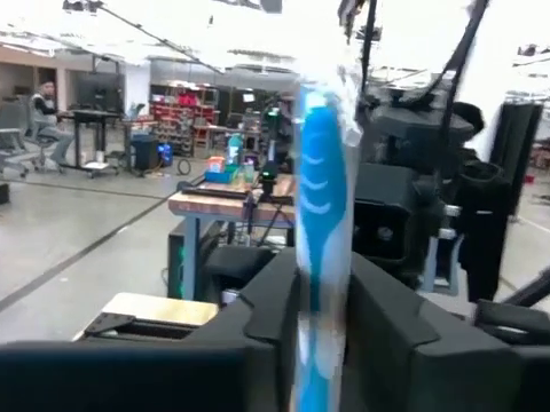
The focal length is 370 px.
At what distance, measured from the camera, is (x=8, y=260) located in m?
2.90

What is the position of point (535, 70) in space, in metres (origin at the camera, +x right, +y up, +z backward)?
(3.500, 1.823, -4.855)

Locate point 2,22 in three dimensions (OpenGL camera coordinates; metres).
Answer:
(-3.512, 2.376, -4.860)

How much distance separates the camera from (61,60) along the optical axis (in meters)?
5.26

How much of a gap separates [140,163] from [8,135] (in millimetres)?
1708

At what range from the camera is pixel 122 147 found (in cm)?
572.1

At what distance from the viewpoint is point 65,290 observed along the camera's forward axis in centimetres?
253.0

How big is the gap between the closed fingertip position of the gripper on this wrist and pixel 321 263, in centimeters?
2.6

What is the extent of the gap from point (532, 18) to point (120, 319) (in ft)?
19.18

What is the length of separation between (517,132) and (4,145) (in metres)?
6.84

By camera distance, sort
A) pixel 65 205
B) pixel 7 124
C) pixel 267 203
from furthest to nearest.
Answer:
pixel 7 124 > pixel 65 205 > pixel 267 203

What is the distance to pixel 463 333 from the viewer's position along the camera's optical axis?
0.198 feet

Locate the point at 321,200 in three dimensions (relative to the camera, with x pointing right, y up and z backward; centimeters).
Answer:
(1.0, 0.1, -8.0)

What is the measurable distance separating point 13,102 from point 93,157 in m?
1.20

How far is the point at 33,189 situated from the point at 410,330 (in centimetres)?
582.8

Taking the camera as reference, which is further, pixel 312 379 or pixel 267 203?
pixel 267 203

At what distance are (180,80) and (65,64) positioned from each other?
1574mm

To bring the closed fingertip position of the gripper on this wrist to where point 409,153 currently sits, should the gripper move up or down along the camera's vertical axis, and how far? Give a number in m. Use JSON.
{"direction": "up", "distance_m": 0.054}

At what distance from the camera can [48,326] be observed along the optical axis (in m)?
2.11

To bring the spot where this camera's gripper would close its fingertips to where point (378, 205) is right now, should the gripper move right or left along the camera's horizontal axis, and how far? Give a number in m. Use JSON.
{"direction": "right", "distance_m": 0.041}

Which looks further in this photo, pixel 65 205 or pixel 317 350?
pixel 65 205

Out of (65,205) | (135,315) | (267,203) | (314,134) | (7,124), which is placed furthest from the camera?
(7,124)

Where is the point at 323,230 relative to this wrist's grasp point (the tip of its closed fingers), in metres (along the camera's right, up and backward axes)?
(-0.002, 0.015, 0.027)

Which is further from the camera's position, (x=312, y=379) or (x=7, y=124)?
(x=7, y=124)

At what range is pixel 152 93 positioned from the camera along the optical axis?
5.56 m

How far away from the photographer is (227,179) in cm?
223.1

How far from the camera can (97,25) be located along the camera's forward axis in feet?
17.18
